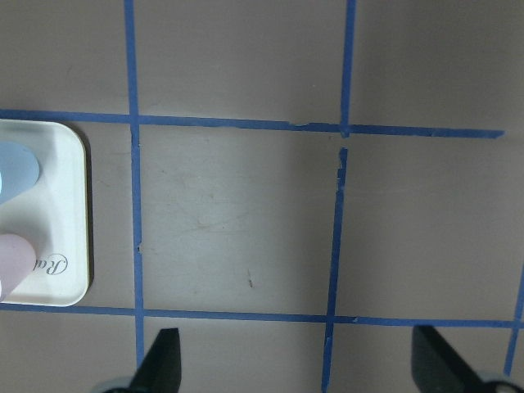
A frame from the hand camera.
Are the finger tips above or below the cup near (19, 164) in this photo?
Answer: Below
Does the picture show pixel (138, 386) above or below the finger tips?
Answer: Below
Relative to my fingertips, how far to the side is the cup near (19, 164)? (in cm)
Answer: Left by 27.3 centimetres
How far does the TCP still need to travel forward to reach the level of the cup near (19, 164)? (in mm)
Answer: 247 millimetres
